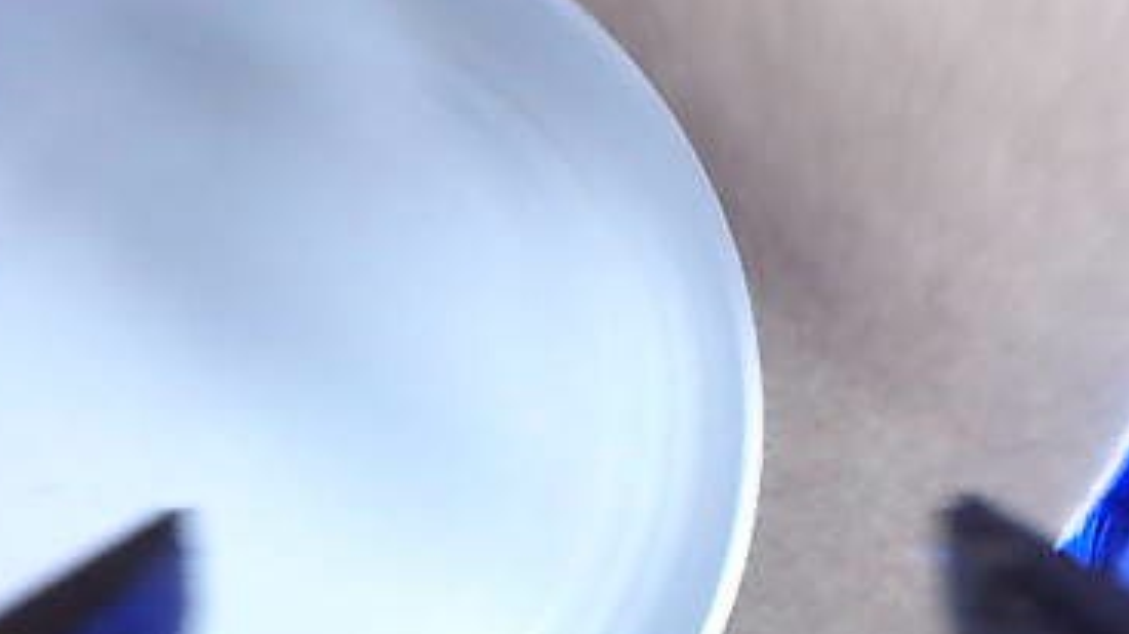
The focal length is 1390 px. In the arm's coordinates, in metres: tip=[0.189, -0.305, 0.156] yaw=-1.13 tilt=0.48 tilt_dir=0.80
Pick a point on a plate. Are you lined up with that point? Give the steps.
Plate: pixel (241, 389)
Going straight down, the gripper lands at: (708, 490)
Offset right in the image ≈ -0.093 m
Offset up in the image ≈ 0.019 m
Image right, in the arm's axes = (cos(yaw), sin(yaw)) = (cos(-1.13), sin(-1.13)) = (0.427, -0.904)
Image up, in the arm's axes = (-sin(yaw), cos(yaw)) = (0.904, 0.427)
Move = offset right * image right + offset up * image up = -0.093 * (0.427, -0.904) + 0.019 * (0.904, 0.427) = (-0.023, 0.092) m
Target = tip + move = (0.189, -0.305) + (-0.023, 0.092) = (0.166, -0.213) m
Length of the move = sqrt((-0.023)^2 + 0.092^2) = 0.095 m
Lined up (within 0.02 m)? 0.095 >= 0.02, so no
